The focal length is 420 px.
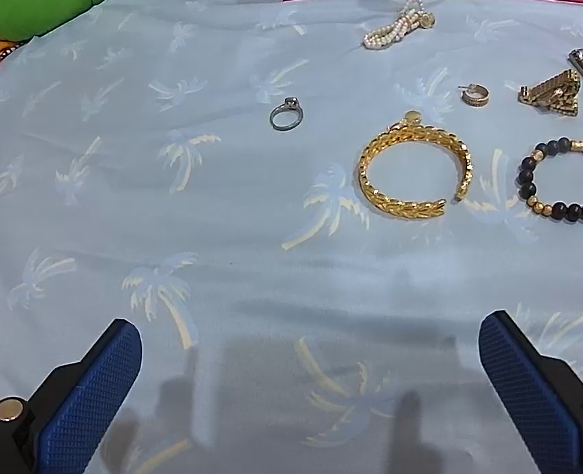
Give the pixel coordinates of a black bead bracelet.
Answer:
(575, 188)

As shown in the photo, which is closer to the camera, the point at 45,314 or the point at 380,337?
the point at 380,337

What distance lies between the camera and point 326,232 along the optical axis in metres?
0.198

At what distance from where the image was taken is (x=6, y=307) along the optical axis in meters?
0.209

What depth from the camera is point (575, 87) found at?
194mm

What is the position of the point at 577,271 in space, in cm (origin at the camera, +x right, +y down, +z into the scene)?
(12.7, 1.9, 15.7)

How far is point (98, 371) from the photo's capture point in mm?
89

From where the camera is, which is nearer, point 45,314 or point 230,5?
point 45,314

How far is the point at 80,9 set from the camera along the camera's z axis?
0.479 meters

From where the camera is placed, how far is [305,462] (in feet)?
0.467

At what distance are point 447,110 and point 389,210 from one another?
84 millimetres

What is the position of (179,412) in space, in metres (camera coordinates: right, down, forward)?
(-0.047, 0.074, 0.162)

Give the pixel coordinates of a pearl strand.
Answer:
[396,24]

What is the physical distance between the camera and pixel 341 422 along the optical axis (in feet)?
0.486

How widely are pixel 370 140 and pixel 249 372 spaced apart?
0.139 metres

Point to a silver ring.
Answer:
(285, 115)

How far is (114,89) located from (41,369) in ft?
0.791

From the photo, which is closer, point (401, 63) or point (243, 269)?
point (243, 269)

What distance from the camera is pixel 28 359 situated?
18.7 centimetres

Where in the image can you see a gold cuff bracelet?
[414, 176]

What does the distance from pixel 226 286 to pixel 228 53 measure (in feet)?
0.687
